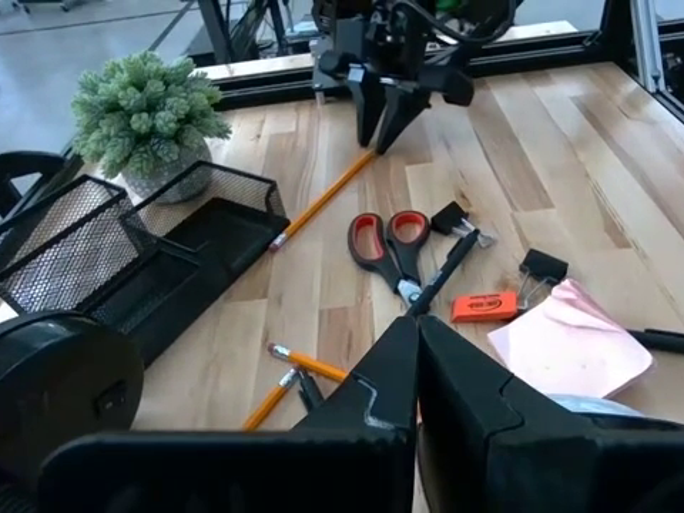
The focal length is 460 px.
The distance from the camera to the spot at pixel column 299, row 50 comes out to 250.2 centimeters.
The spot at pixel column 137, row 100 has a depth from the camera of 43.8 centimeters.
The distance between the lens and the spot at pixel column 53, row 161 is 57.3 centimeters.
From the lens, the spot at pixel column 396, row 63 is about 46.9 centimeters away.
